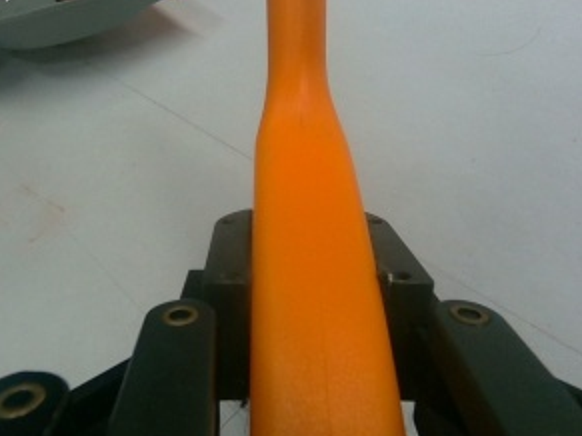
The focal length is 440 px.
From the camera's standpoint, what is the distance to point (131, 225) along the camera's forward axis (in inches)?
8.29

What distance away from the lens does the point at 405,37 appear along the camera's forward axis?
27.7 centimetres

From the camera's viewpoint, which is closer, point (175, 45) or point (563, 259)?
point (563, 259)

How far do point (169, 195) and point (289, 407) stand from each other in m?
0.17

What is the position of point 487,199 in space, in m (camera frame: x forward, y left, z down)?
(0.195, -0.085, -0.008)

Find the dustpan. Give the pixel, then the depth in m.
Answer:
(37, 13), 0.268 m

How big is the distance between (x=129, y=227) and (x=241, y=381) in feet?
0.50

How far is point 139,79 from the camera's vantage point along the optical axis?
0.29 meters

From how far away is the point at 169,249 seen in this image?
0.652ft

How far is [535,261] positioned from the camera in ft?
0.57

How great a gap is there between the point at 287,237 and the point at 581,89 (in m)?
0.22

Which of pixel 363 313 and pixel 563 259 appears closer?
pixel 363 313

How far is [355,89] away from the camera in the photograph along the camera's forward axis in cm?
25.2

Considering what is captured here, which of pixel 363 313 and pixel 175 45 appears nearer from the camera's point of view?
pixel 363 313

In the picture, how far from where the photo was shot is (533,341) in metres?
0.16

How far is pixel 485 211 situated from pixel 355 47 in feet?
0.47

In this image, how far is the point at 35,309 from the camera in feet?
0.61

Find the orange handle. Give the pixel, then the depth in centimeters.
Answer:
(315, 281), 7.7 centimeters

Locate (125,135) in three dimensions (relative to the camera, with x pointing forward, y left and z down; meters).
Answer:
(0.254, 0.099, -0.050)
